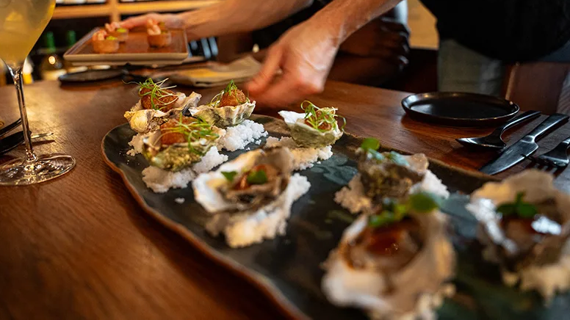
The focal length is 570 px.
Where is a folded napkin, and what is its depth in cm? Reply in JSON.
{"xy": [217, 73], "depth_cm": 106.3}
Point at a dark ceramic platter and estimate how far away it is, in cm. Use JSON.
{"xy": [459, 109], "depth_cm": 79.1}
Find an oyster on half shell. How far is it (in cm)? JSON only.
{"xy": [250, 197], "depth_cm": 49.6}
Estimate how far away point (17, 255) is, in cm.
47.6
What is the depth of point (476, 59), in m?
1.257
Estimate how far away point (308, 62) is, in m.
0.790
